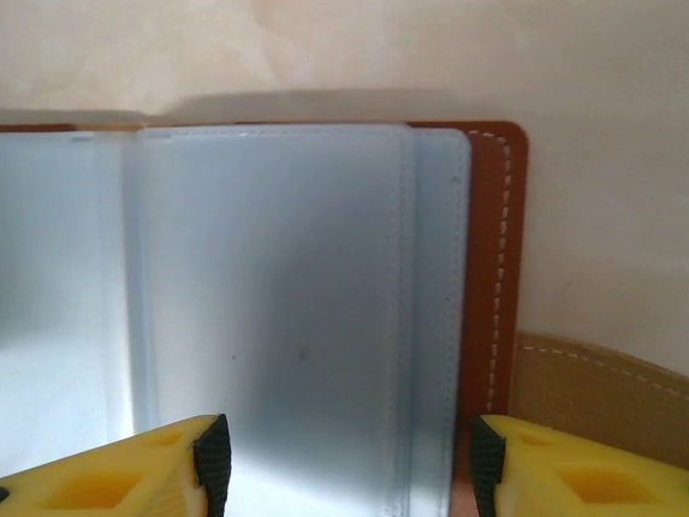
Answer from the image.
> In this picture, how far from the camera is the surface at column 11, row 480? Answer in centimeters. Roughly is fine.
7 cm
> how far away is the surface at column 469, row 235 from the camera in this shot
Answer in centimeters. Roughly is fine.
9 cm
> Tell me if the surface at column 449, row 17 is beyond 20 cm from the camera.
no
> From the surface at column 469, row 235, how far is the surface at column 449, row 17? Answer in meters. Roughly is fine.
0.04 m
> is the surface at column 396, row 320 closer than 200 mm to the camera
yes
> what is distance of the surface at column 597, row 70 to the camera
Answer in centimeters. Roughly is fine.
9 cm
